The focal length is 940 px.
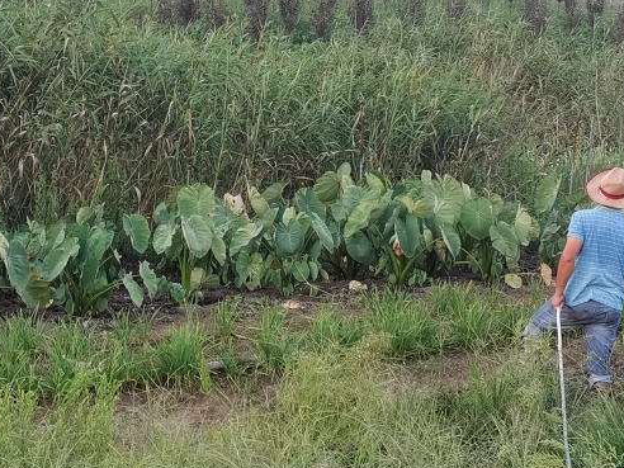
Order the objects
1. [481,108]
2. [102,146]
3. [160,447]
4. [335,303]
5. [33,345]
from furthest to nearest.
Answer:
1. [481,108]
2. [102,146]
3. [335,303]
4. [33,345]
5. [160,447]

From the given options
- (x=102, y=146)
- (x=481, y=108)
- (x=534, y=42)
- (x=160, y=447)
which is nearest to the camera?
(x=160, y=447)

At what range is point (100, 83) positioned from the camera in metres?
6.35

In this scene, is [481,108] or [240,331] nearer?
[240,331]

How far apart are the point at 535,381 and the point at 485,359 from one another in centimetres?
77

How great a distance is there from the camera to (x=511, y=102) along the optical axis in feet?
33.8

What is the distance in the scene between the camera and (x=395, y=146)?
24.1 feet

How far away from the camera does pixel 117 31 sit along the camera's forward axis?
6607 mm

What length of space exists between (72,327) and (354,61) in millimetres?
4948

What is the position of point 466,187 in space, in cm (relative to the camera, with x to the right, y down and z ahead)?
(96, -30, 606)

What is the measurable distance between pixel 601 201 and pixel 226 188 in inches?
120

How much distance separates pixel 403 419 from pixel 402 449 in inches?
13.6

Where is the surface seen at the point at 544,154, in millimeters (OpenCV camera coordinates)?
(2255, -794, 9473)

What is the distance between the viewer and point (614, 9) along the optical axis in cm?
1948

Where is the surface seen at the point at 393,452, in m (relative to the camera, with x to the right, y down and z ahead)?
(0.28, 0.77, 3.46)

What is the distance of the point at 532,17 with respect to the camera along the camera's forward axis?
16.6 m

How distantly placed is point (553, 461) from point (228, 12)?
1167 cm

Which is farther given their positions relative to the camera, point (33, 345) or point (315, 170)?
point (315, 170)

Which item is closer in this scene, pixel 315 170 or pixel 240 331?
pixel 240 331

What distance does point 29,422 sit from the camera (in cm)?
334

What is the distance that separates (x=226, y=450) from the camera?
3252 mm

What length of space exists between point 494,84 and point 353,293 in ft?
16.8

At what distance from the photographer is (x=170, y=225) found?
5227mm
